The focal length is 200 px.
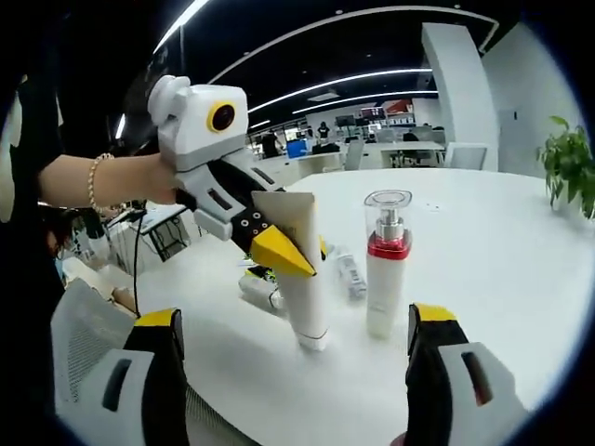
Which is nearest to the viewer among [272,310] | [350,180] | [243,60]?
[272,310]

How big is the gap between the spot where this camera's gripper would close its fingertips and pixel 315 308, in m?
0.05

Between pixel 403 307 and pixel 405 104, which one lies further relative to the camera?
pixel 405 104

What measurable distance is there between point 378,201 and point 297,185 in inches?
36.83

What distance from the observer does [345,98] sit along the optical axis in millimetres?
4970

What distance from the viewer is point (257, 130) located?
5.50m

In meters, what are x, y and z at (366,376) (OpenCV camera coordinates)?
(0.077, 0.164, 0.152)

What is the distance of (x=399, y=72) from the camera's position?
10.411ft

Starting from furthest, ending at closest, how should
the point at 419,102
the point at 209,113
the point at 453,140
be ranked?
the point at 419,102, the point at 453,140, the point at 209,113

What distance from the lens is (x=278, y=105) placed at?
5090mm

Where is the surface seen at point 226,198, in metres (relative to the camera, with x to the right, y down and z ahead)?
(-0.053, -0.019, 0.143)

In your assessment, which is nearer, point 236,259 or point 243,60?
point 236,259

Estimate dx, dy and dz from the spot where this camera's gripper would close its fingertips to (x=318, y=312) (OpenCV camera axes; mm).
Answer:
(11, 30, 47)

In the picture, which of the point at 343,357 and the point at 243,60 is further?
the point at 243,60

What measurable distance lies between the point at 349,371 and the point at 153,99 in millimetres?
318

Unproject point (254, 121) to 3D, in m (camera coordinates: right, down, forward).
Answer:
(-1.251, -3.157, 5.370)

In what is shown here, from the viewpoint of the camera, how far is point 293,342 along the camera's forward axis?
22.1cm

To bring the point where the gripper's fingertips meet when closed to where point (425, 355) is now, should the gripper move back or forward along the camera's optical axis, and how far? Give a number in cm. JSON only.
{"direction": "back", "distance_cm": 7.6}

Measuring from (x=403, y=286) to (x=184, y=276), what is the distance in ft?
1.55

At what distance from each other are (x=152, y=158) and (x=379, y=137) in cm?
392.8

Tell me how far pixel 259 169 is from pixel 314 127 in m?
6.11

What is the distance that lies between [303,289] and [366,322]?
0.11 meters

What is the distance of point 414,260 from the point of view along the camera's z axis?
0.990 feet

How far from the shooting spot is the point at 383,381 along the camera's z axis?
5.51 inches

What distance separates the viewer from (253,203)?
0.540 ft

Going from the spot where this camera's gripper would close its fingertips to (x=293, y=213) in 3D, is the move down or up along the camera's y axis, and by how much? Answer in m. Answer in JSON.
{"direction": "up", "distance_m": 0.063}

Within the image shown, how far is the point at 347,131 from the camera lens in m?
5.01
